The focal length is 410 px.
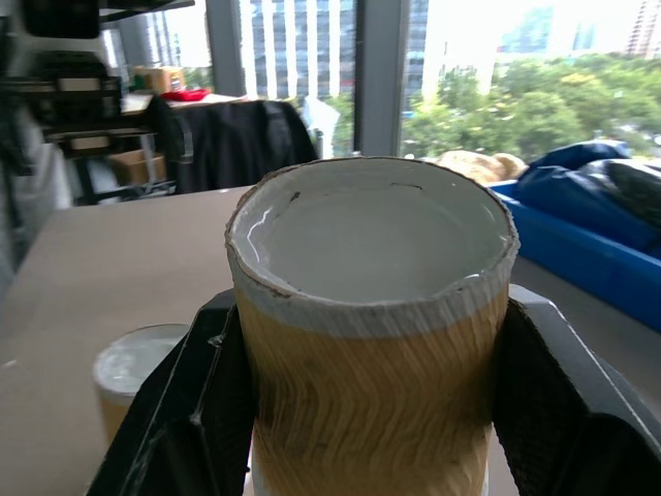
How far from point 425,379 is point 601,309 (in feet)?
1.325

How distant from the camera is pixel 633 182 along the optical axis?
0.376 meters

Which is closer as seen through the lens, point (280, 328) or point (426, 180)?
point (280, 328)

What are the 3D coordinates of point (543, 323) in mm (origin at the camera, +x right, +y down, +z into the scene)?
(36, 13, 67)

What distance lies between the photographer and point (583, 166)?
0.421 metres

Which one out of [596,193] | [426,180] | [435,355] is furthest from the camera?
[596,193]

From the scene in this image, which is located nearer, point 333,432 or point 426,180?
point 333,432

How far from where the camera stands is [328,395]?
63 millimetres

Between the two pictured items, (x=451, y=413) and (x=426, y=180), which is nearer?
(x=451, y=413)

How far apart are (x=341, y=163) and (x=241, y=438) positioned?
61 millimetres

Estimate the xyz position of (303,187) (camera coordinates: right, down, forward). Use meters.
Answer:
(-0.005, -0.013, 0.089)

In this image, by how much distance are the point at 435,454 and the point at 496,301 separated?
0.029m

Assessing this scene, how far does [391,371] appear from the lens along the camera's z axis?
0.061 meters

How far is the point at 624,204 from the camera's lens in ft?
1.249

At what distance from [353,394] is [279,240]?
0.032 m

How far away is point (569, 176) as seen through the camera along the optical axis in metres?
0.408

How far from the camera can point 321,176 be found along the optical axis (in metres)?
0.092

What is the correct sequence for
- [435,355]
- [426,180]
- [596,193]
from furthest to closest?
[596,193] > [426,180] > [435,355]

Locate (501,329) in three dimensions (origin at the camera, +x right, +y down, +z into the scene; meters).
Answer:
(0.031, 0.014, 0.072)

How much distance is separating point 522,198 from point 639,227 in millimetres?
119

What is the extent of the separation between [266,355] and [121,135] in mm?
227

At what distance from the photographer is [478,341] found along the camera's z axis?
0.066 meters

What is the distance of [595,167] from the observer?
410 millimetres
